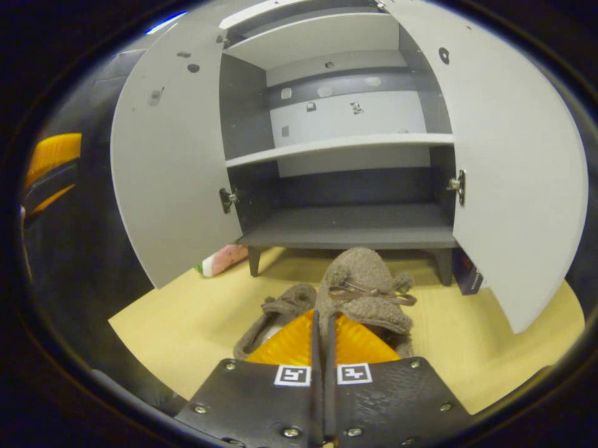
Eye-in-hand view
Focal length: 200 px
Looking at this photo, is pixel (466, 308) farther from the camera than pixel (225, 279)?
no
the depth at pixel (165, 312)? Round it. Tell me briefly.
Depth: 0.41 m.
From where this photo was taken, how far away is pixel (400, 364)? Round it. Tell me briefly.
Looks like 0.06 m.
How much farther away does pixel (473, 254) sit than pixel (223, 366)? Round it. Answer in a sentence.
It's 0.13 m deeper.
